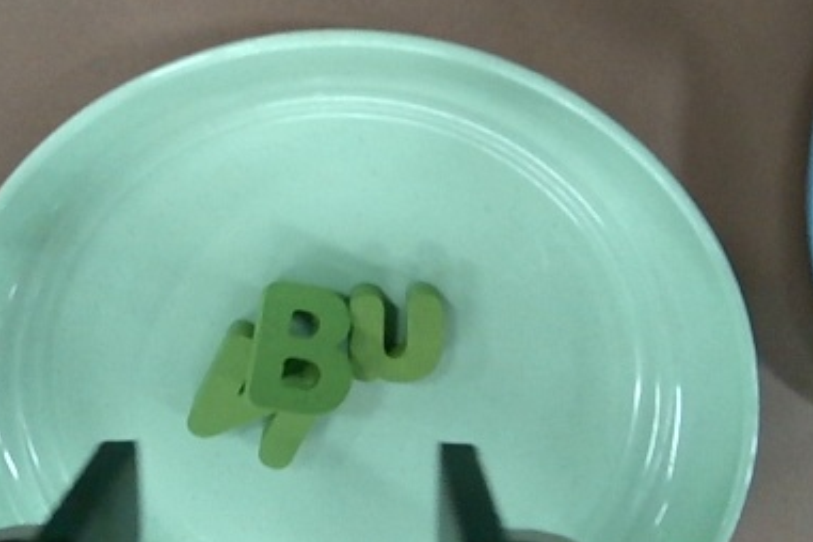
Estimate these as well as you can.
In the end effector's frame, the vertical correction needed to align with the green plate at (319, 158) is 6.9 cm up.
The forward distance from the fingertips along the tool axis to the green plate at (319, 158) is 4.0 cm.
